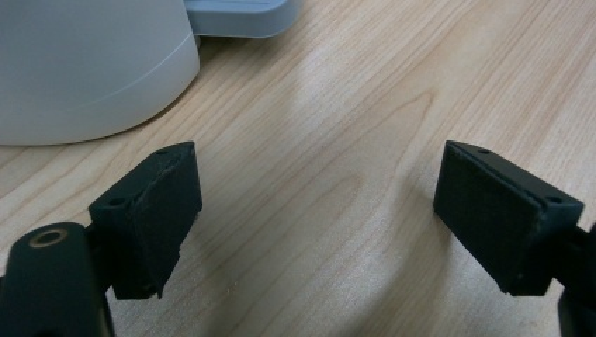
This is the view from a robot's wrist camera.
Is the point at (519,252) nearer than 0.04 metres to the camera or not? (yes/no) no
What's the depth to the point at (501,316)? 0.088 metres
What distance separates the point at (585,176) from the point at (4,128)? 0.196 metres
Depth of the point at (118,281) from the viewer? 0.068 metres
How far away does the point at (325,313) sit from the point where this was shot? 0.089 metres
